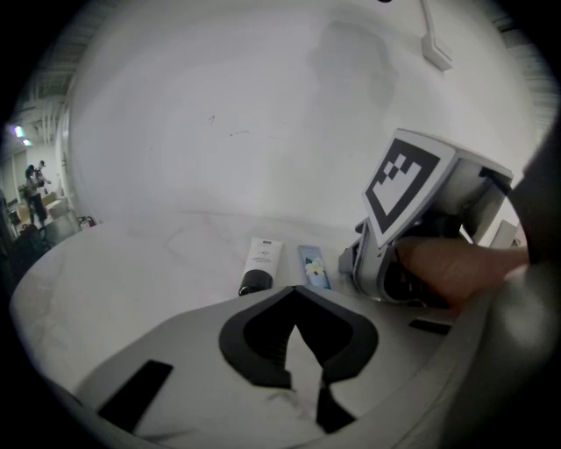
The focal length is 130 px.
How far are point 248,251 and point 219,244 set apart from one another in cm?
4.9

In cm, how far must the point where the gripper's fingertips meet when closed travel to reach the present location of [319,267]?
6.7

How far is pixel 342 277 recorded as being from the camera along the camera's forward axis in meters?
0.18

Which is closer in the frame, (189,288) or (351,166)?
(189,288)

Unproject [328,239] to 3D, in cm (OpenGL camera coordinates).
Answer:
(8.3, -3.7, -25.9)

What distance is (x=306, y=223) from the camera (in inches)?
12.08

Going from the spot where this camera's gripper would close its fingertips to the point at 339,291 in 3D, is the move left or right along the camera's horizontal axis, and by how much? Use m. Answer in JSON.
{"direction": "right", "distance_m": 0.060}

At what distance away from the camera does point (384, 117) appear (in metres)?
0.20

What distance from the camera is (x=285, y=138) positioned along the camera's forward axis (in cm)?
24.0

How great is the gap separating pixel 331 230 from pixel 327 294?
22.6 centimetres

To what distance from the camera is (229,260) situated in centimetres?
17.2

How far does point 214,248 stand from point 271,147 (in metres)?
0.22

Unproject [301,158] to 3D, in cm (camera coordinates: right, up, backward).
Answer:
(2.8, 13.1, -25.5)

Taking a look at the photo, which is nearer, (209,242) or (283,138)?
(209,242)

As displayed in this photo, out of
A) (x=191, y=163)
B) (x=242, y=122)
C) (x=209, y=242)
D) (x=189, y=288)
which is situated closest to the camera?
(x=189, y=288)

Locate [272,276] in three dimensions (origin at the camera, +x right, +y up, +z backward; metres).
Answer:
(-0.017, -0.061, -0.138)

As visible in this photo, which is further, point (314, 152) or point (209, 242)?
point (314, 152)

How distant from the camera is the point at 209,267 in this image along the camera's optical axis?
153 millimetres

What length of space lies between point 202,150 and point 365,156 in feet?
1.19

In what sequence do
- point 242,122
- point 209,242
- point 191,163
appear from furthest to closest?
1. point 191,163
2. point 242,122
3. point 209,242

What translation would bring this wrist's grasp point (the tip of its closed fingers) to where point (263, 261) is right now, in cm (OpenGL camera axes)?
(-3.6, 0.7, -3.7)

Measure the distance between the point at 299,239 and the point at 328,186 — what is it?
132 mm

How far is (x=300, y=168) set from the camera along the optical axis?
26.3 cm

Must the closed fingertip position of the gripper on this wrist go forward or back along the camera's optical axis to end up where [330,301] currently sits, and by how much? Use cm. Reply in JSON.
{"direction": "back", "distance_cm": 3.4}

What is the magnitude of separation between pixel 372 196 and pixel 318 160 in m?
0.19

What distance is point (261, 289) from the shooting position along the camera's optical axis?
0.12 meters

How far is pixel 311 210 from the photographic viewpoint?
297 mm
